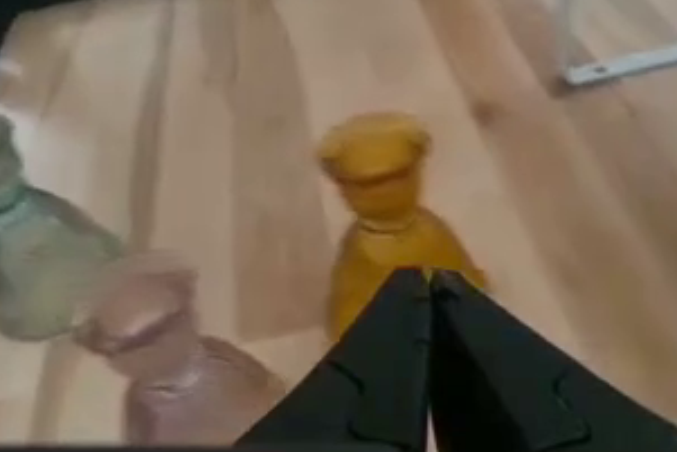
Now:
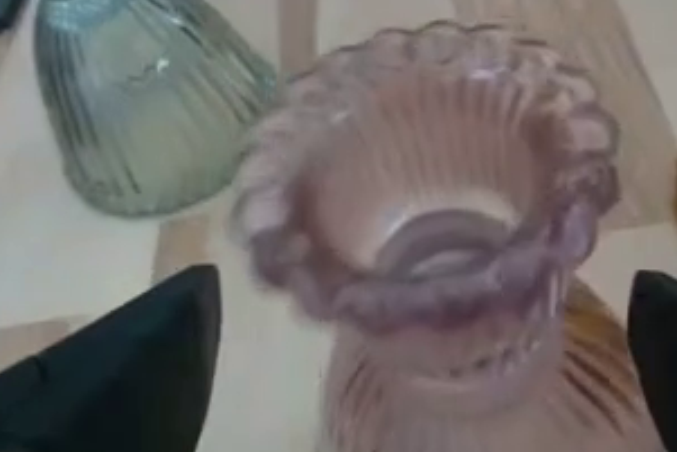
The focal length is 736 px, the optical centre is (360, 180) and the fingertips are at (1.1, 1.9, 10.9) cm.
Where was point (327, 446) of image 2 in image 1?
[120, 429]
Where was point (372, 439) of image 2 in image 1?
[136, 419]
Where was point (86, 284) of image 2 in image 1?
[1, 382]
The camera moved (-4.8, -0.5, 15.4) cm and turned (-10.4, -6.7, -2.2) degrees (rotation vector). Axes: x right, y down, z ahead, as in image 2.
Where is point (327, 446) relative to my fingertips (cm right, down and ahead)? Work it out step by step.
In image 1: (120, 429)
Lens distortion: small
Corrected for the turn = (120, 429) rotated by (10.4, 6.7, 2.2) degrees = (214, 275)
Parallax in y = 275 - 446 = -171 px
Pixels from centre = 275 - 180 = 95 px
Depth = (focal length * move down - pixels from centre * move ahead) / parallax = (736 * (-0.5) - 95 * 15.4) / (-171) = (-368 - 1463) / (-171) = -1831 / (-171) = 10.7 cm
Right of the camera = (x - centre x) * depth / focal length = (327 - 360) * 10.7 / 736 = -0.5 cm
Down from the camera = (y - centre y) * depth / focal length = (446 - 180) * 10.7 / 736 = 3.9 cm
From the fingertips = (right, down, depth) - fingertips = (-0.5, 3.9, 10.7) - (1.1, 1.9, 10.9) = (-1.6, 2.0, -0.2) cm
Between the fingers? no
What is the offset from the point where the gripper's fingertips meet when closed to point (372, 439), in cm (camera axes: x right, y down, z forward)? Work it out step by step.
In image 1: (136, 419)
Lens distortion: small
Corrected for the turn = (136, 419) rotated by (10.4, 6.7, 2.2) degrees = (228, 267)
Parallax in y = 267 - 439 = -172 px
Pixels from centre = 267 - 180 = 87 px
Depth = (focal length * move down - pixels from centre * move ahead) / parallax = (736 * (-0.5) - 87 * 15.4) / (-172) = (-368 - 1339.8) / (-172) = -1707.8 / (-172) = 9.9 cm
Right of the camera = (x - centre x) * depth / focal length = (372 - 360) * 9.9 / 736 = 0.2 cm
Down from the camera = (y - centre y) * depth / focal length = (439 - 180) * 9.9 / 736 = 3.5 cm
From the fingertips = (right, down, depth) - fingertips = (0.2, 3.5, 9.9) - (1.1, 1.9, 10.9) = (-0.9, 1.6, -1.0) cm
Between the fingers? maybe
